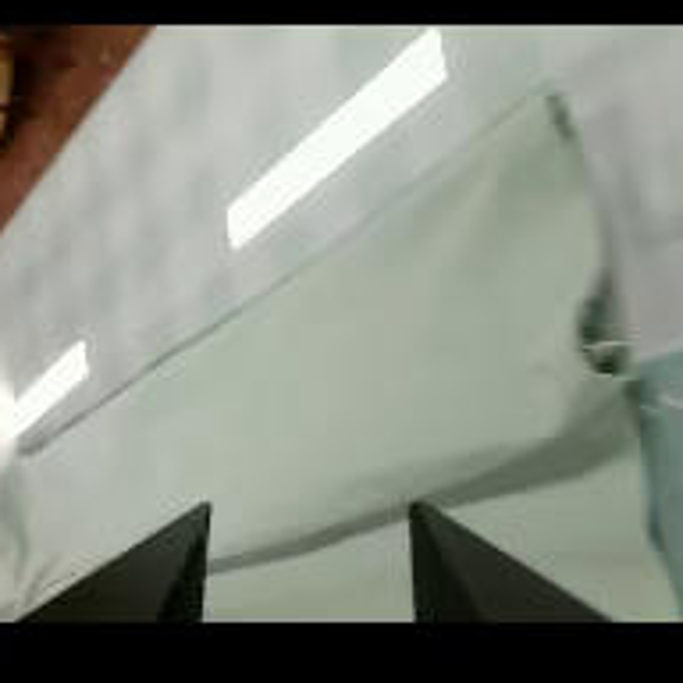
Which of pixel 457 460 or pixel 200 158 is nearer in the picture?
pixel 457 460

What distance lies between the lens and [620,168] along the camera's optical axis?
1.082 feet

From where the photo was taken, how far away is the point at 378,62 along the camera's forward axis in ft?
1.424

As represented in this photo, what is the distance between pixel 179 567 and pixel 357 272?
0.301 metres

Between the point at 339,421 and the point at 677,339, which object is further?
the point at 339,421

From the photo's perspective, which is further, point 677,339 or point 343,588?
point 343,588

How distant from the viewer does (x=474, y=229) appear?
38.4 centimetres

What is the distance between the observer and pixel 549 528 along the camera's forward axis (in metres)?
0.344

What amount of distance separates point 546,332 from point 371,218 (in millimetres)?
126

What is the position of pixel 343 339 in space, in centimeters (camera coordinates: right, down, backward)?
(0.1, -0.1, -44.9)

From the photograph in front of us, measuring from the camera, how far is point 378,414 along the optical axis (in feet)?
1.396

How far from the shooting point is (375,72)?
436mm

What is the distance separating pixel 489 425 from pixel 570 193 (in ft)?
0.348

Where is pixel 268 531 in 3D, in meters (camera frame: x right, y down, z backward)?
(-0.044, 0.116, -0.492)

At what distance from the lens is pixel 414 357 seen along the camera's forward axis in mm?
409

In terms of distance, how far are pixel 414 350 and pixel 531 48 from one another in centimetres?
14.7

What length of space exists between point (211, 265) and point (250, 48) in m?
0.140

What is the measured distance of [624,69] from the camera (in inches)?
13.03

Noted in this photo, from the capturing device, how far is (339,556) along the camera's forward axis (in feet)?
1.457

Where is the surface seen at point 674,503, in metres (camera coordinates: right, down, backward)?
(0.122, 0.060, -0.304)

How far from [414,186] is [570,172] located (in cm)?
9.0
